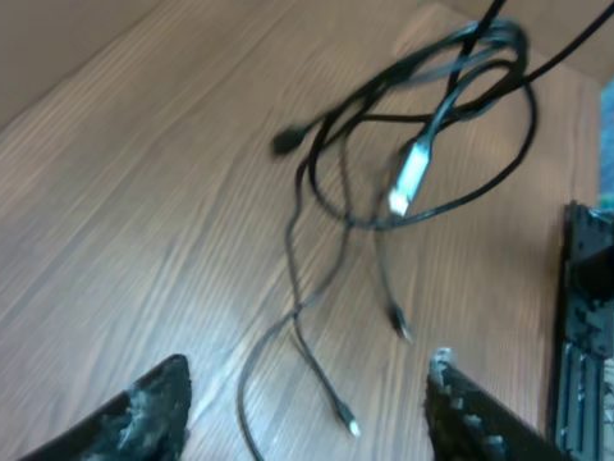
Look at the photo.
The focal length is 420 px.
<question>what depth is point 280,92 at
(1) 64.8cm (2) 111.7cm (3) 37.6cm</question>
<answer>1</answer>
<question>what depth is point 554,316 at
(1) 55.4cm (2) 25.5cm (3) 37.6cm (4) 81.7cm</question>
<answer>1</answer>
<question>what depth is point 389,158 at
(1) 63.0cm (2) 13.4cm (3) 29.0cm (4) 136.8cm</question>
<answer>1</answer>
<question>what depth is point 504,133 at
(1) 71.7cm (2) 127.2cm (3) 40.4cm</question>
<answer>1</answer>
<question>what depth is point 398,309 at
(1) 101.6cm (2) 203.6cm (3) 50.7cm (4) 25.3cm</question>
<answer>3</answer>
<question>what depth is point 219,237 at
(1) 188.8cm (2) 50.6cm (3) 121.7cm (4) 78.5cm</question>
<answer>2</answer>
